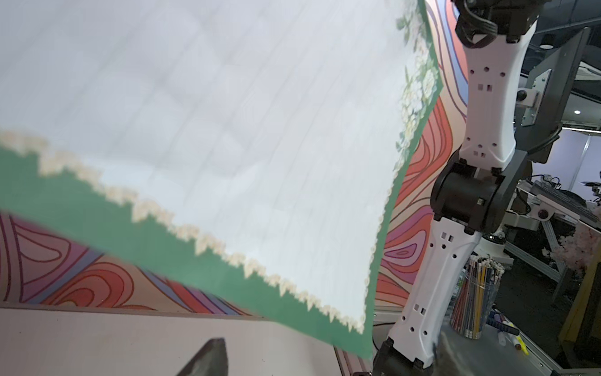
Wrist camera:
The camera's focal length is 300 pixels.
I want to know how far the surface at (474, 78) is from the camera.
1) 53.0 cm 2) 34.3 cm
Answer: 2
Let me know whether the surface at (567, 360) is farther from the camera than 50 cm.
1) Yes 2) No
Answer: 1
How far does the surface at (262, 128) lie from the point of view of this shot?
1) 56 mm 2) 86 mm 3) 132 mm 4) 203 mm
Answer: 2
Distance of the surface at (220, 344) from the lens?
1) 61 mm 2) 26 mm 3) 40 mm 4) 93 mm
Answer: 4
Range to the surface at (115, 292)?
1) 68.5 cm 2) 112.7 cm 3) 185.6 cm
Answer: 1
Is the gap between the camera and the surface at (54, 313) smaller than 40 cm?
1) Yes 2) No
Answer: 2
